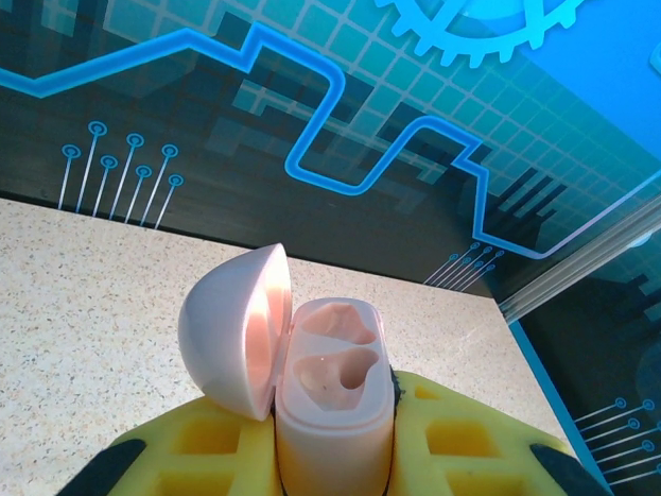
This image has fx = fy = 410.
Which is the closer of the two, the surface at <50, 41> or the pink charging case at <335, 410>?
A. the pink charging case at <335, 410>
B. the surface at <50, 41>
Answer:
A
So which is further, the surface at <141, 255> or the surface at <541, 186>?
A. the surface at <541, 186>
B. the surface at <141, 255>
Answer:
A
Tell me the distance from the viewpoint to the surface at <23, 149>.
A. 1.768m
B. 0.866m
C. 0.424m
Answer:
C
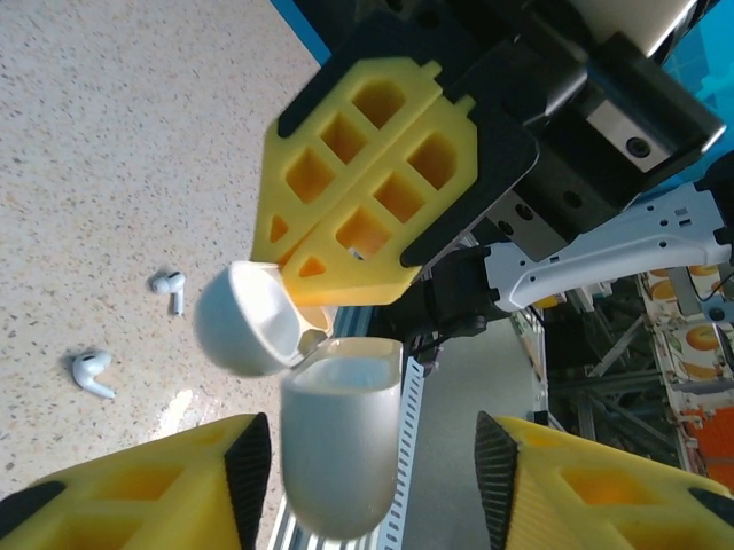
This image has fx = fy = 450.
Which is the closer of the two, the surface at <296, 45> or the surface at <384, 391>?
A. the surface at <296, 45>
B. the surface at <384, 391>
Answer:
B
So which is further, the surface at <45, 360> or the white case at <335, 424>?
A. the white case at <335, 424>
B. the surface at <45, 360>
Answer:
B
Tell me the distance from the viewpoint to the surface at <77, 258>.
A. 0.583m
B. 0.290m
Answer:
B
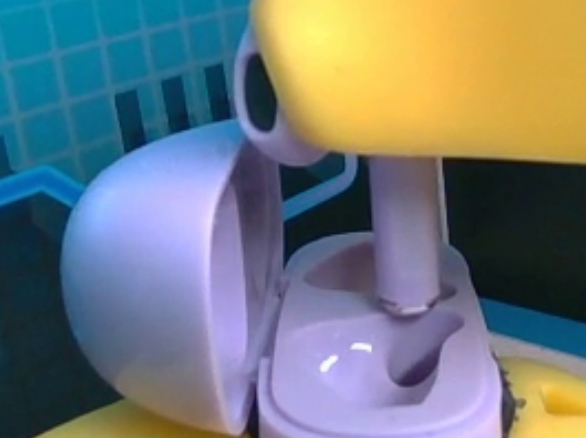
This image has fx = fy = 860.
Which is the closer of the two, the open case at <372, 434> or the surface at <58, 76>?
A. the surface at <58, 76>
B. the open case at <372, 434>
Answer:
B
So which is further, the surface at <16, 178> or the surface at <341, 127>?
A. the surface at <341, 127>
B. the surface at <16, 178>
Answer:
B
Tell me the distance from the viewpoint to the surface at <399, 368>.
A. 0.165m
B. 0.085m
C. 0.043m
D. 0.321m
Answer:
B
